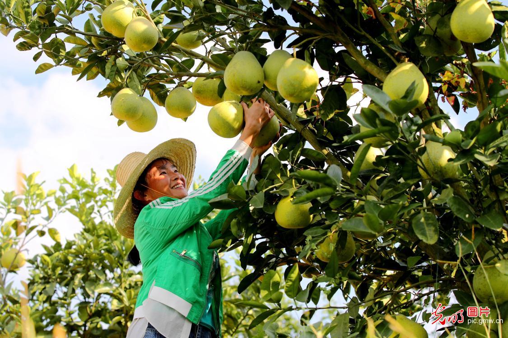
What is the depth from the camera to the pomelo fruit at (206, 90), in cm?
239.8
